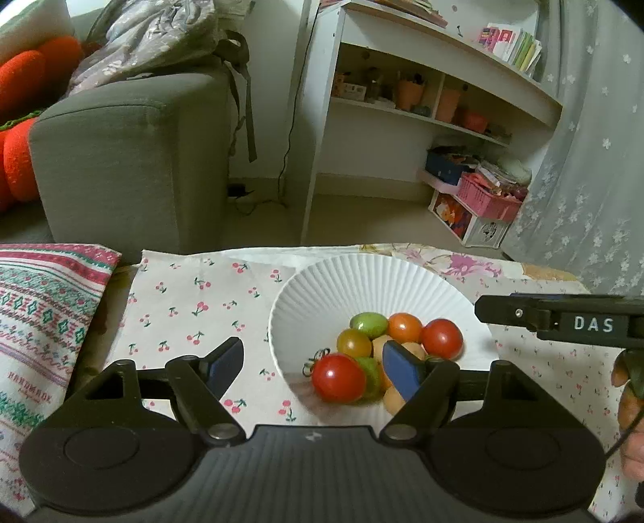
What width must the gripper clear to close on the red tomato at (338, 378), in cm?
3.8 centimetres.
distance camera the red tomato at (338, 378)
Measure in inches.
7.5 inches.
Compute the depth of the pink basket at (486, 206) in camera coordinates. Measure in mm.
1017 millimetres.
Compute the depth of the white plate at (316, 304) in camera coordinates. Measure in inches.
10.9 inches.
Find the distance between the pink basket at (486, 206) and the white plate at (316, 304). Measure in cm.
104.5 centimetres.
